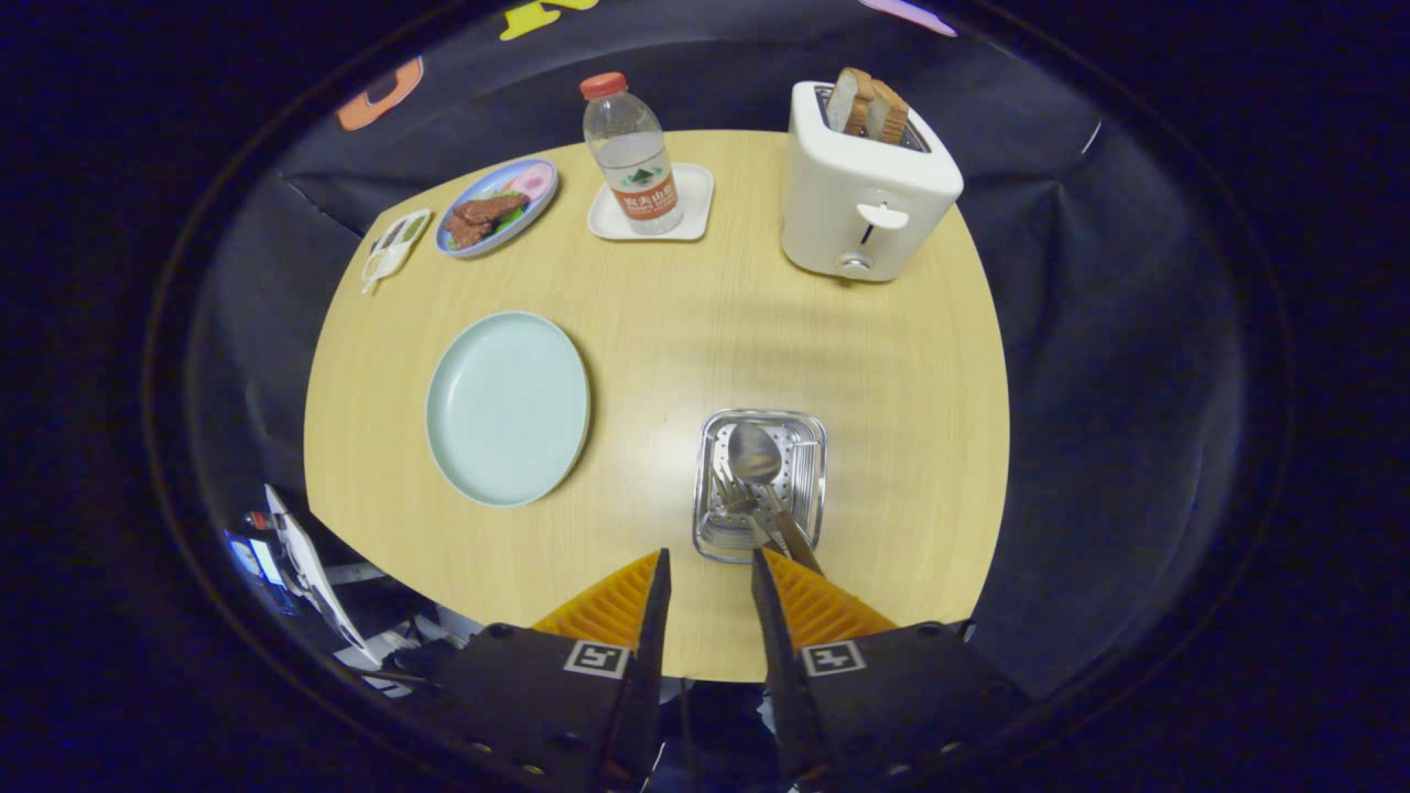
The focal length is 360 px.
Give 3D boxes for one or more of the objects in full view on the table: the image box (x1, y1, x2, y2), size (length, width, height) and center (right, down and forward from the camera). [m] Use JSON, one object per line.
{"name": "light blue plate", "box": [426, 312, 589, 508], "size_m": [0.222, 0.210, 0.024], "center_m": [-0.212, 0.013, 0.319]}

